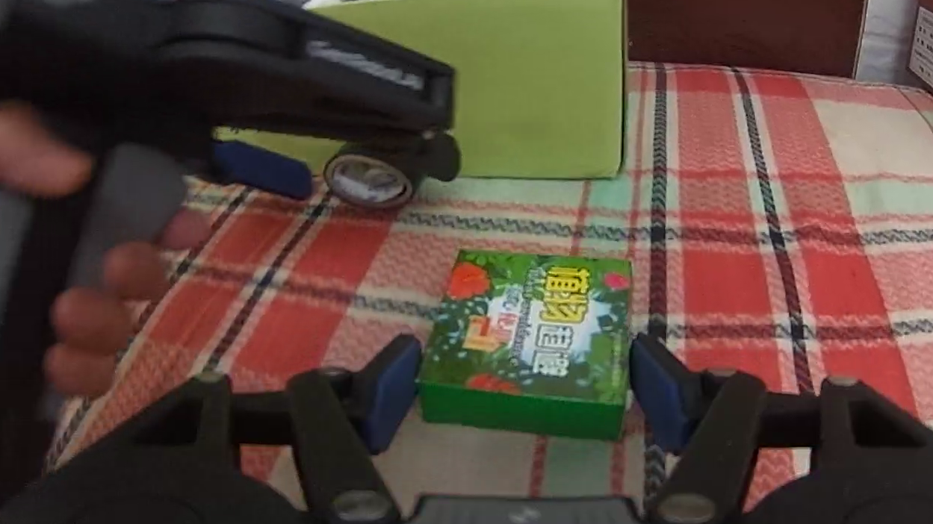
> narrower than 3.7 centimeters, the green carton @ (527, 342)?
no
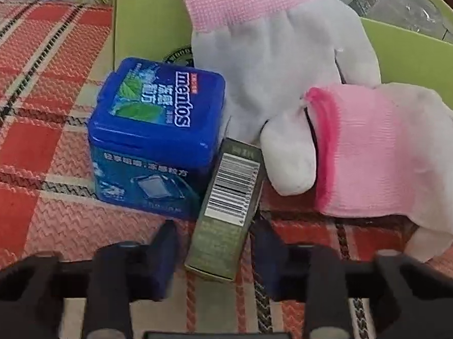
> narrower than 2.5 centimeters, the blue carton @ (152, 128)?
no
